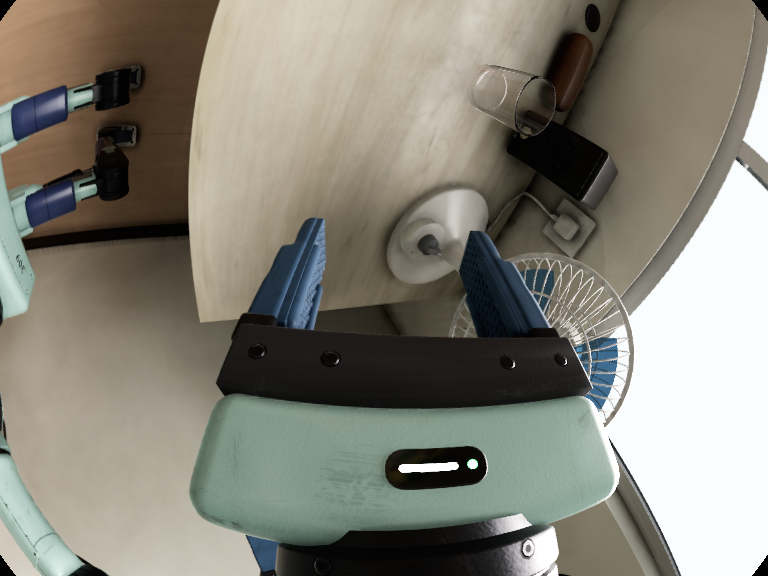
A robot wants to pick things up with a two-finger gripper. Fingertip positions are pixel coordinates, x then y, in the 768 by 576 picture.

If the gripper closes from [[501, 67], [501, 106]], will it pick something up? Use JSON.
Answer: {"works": false, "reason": "finger_hits_object"}

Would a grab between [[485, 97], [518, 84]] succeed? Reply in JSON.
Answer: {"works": false, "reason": "slips"}

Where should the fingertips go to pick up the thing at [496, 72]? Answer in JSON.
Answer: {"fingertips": [[493, 123], [521, 63]]}

